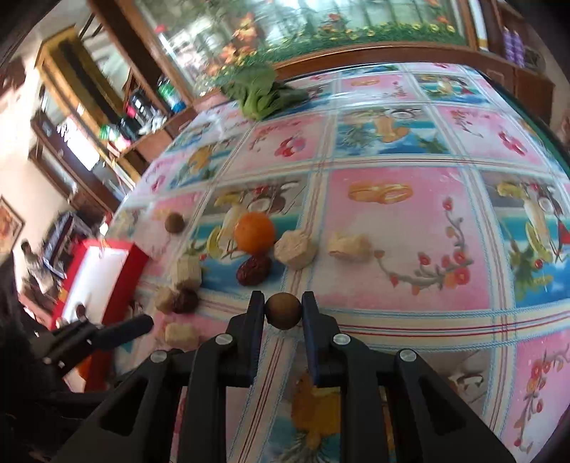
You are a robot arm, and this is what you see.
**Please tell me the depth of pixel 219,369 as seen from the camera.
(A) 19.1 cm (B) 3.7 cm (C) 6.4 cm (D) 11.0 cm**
C

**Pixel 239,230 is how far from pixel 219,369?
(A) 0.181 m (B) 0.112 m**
B

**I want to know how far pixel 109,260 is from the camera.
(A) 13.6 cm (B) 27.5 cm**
B

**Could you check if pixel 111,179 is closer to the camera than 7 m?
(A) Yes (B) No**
A

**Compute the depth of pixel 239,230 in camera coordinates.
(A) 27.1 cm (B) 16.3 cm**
B

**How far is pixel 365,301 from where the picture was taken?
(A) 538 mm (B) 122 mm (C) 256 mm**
B

